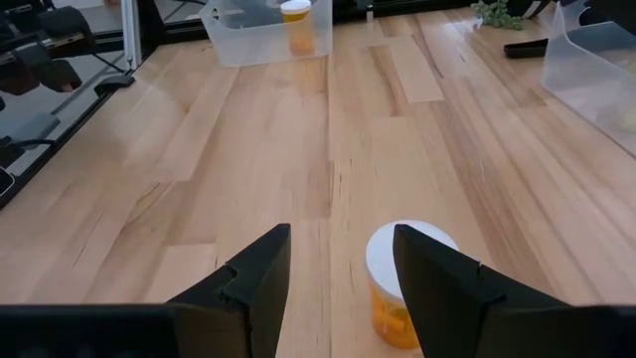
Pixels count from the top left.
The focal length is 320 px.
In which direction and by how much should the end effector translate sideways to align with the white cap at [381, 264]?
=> For the white cap at [381, 264]: 20 mm to the right.
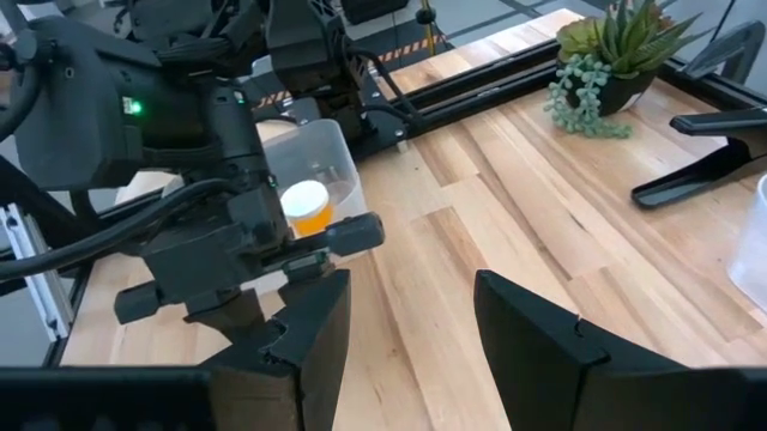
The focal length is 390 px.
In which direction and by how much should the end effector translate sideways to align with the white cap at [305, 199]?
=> For the white cap at [305, 199]: 80 mm to the left.
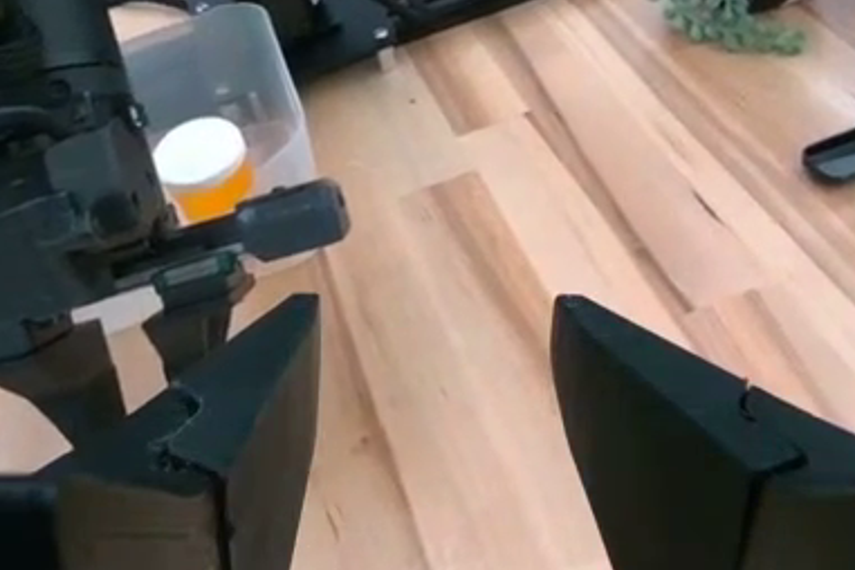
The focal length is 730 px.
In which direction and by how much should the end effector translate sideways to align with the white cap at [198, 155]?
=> For the white cap at [198, 155]: 96 mm to the left.
